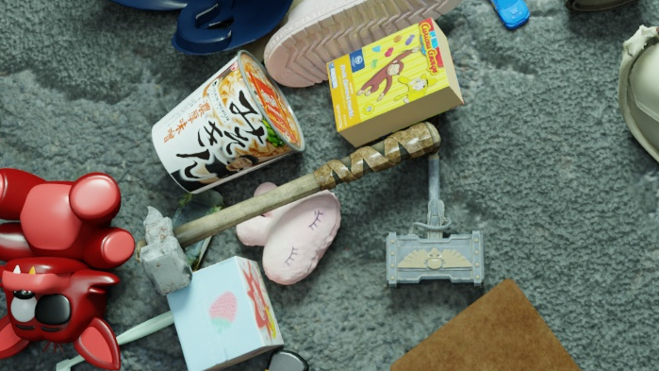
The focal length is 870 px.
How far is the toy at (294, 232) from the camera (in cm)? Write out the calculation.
Edge pixels: (240, 241), (339, 200)
Real span: about 11.2 cm
Apparent span = sqrt((339 - 240)^2 + (241 - 200)^2) = 107 px
Depth = focal length * real span / apparent span = 870 * 11.2 / 107 = 91.1 cm
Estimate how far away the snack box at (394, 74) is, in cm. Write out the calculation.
Edge pixels: (332, 107), (452, 59)
Real span: about 13.5 cm
Apparent span = sqrt((452 - 332)^2 + (107 - 59)^2) = 129 px
Depth = focal length * real span / apparent span = 870 * 13.5 / 129 = 91.0 cm
